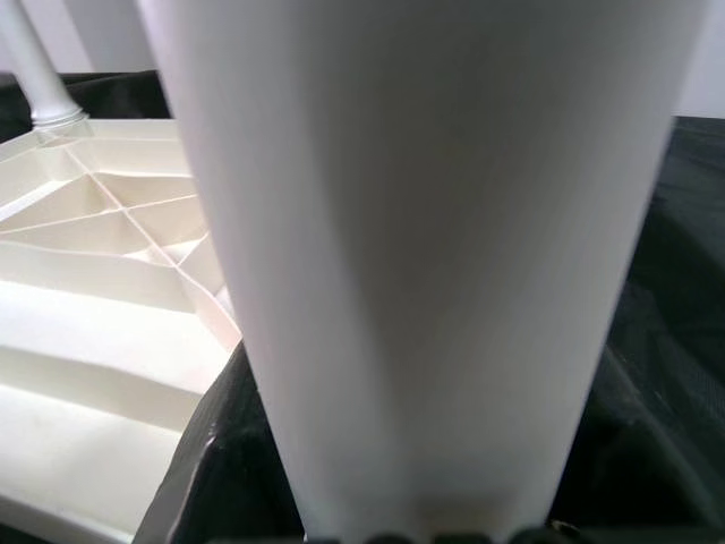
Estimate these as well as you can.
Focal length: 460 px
camera to the point at (261, 416) distance pls
[centimeters]
Answer:
5.9cm
What's the distance between the point at (597, 197) and the point at (450, 248) in centimeters?
Answer:
1.6cm
The point at (354, 109) is how far from the camera in centimeters?
Answer:
4.0cm
In this picture, how far from the camera is the point at (597, 197) in centimeters?
Answer:
4.6cm
